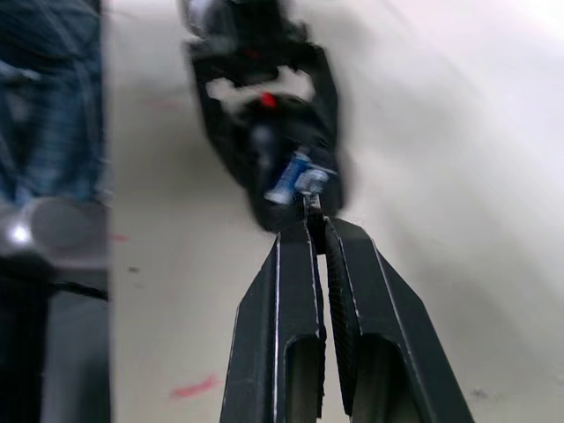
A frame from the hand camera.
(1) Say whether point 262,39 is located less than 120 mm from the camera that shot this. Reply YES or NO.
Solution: NO
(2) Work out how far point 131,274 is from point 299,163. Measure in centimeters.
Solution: The distance is about 11.1 cm.
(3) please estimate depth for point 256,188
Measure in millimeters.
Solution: Looks like 196 mm.
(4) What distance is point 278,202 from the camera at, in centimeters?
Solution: About 18.8 cm.
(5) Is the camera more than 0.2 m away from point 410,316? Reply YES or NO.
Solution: NO
